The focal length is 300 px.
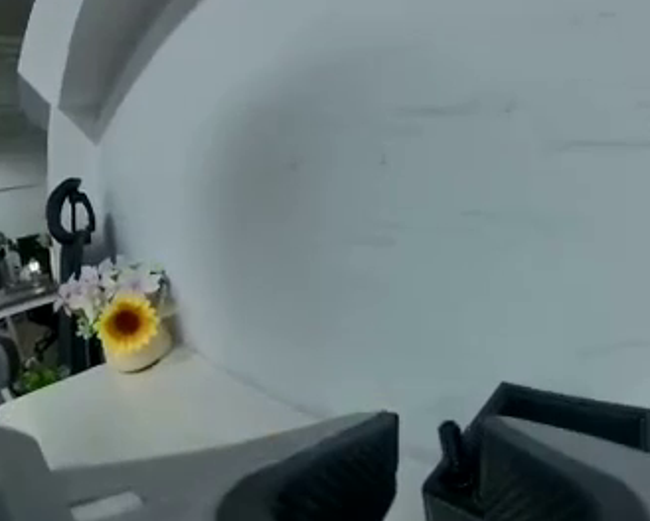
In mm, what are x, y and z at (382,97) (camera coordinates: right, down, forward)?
(35, -118, 201)

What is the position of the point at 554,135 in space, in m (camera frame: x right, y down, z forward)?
(0.121, -0.074, 0.125)

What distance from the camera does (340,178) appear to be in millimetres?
239

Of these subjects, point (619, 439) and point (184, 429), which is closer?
point (619, 439)

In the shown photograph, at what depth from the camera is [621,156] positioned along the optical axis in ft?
0.328

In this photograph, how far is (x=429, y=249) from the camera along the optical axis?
0.634ft

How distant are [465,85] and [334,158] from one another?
11.5cm

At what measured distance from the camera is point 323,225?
0.855 feet

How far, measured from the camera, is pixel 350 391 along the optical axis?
27.7 cm

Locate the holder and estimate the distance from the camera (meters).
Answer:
(575, 417), 0.099 meters

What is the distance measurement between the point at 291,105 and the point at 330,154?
7.1cm

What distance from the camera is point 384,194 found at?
8.36 inches

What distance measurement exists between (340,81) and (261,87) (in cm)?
10.9

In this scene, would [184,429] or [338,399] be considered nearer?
[338,399]

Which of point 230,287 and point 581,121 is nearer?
point 581,121

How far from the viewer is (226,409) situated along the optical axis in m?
0.356

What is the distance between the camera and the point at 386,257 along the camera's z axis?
8.68 inches

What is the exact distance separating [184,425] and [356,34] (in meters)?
0.426
